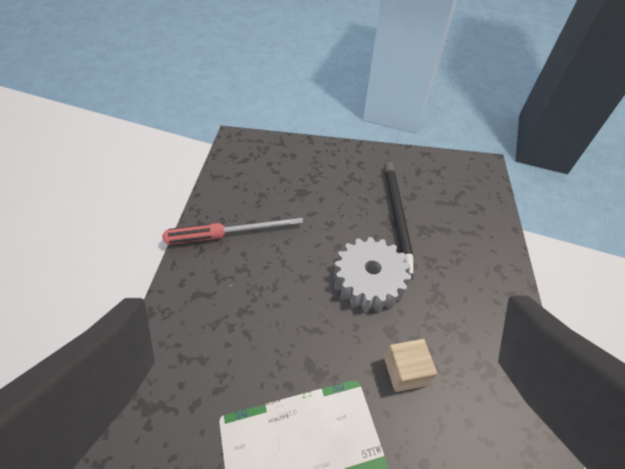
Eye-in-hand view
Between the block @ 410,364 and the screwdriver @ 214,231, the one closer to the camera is the block.
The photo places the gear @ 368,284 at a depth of 10.7in.
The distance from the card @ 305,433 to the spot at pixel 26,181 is 12.6in.
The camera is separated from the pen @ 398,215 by 12.7in.
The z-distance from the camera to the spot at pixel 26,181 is 13.9in.
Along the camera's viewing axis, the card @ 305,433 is 9.0in out.
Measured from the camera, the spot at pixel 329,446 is 8.9in away.
